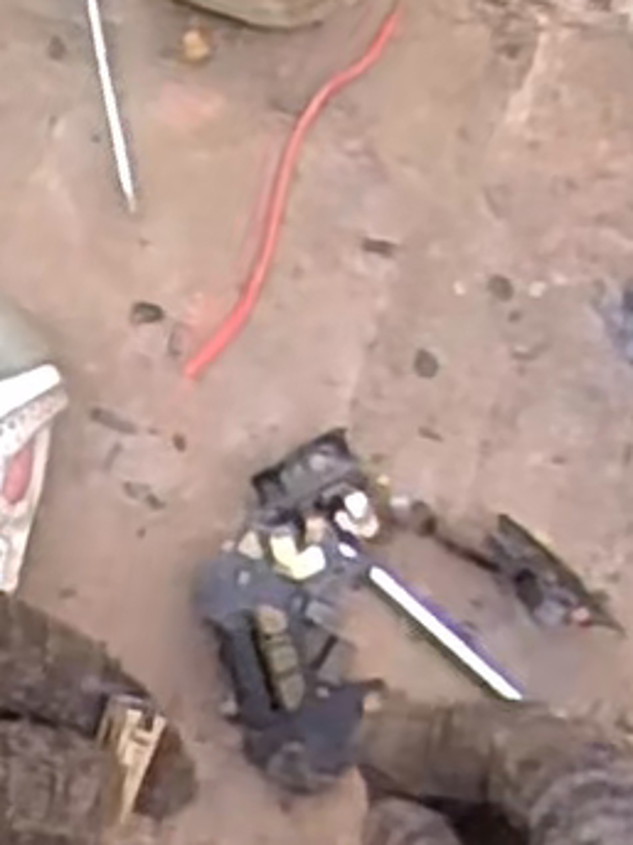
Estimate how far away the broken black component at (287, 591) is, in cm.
50.0
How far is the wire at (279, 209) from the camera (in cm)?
50.8
